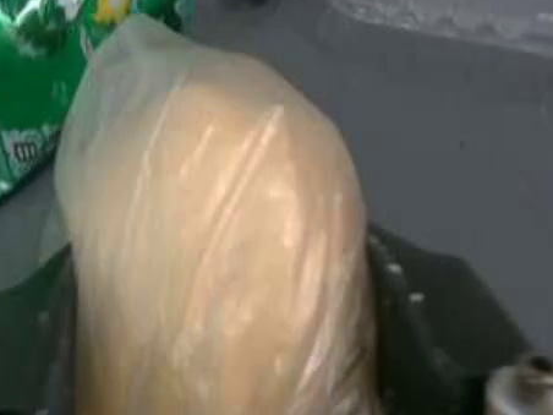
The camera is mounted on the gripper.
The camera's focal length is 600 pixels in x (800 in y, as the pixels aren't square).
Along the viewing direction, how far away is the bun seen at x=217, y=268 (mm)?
95mm

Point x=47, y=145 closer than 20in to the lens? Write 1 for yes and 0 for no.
1

